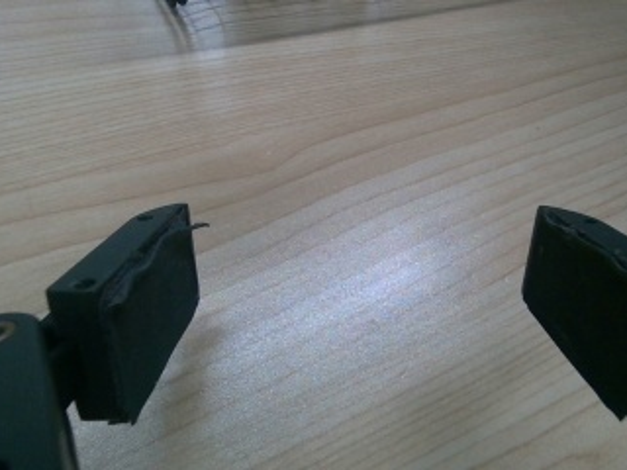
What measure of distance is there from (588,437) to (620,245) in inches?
2.83

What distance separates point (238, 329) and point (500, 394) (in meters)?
0.078

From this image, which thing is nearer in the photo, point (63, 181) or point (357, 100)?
point (63, 181)

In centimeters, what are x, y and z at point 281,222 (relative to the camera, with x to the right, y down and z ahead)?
(-1.1, -0.4, 14.2)

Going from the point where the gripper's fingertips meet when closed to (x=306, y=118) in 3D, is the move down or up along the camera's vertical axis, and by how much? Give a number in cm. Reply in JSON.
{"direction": "up", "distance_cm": 4.8}

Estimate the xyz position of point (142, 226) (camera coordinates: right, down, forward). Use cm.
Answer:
(-3.5, -0.2, 8.8)

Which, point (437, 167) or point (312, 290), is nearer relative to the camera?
point (312, 290)

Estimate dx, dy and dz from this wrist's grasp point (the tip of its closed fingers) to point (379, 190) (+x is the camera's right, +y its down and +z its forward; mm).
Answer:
(9, -18, 44)

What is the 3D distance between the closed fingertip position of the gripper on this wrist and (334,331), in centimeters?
3.1

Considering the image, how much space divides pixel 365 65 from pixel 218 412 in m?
0.156

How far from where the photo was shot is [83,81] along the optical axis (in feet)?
0.542

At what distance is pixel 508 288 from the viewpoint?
0.139 m

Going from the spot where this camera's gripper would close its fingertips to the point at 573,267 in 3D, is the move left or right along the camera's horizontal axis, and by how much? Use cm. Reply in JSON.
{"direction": "right", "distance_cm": 3.7}

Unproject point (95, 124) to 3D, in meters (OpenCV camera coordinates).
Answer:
(-0.077, -0.039, 0.154)

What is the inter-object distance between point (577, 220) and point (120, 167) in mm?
136

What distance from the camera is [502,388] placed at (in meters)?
0.121

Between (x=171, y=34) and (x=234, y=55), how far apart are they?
29mm

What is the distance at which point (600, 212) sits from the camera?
16.4cm

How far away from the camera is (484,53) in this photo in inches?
8.32

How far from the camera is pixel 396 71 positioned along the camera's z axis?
0.194 m

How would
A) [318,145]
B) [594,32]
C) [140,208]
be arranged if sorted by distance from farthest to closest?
[594,32] → [318,145] → [140,208]

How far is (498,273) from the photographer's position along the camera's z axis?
0.467 feet

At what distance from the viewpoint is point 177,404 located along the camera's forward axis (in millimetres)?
109

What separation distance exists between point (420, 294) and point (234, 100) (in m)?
0.104

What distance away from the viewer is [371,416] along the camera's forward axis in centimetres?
11.3

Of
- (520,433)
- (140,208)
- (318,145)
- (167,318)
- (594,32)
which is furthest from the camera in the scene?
(594,32)

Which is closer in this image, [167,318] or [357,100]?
[167,318]
